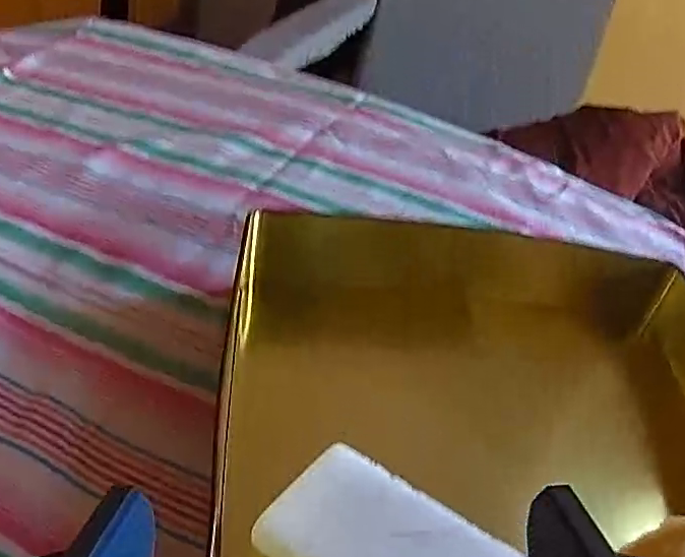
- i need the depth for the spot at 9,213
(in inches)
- Approx. 14.6 in
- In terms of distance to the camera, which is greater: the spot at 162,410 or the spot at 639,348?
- The spot at 639,348
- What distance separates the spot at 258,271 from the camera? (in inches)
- Approx. 13.6 in
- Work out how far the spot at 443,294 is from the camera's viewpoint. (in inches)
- Approx. 14.5 in
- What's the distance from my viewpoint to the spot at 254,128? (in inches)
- Approx. 19.9 in
